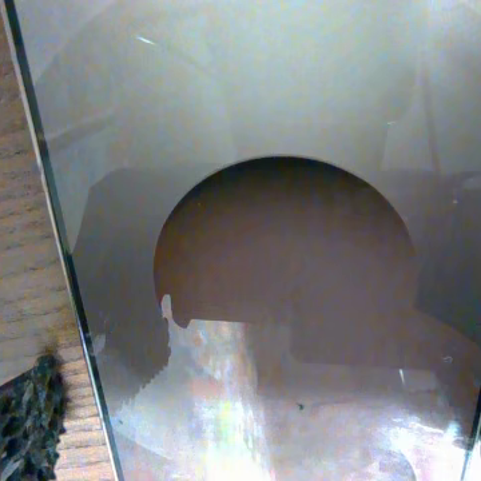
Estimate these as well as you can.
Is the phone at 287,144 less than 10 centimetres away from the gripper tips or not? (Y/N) Y
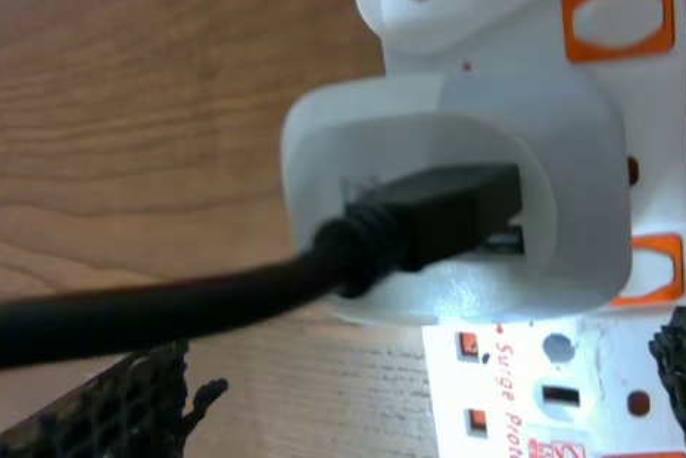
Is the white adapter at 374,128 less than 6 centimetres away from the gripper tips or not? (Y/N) Y
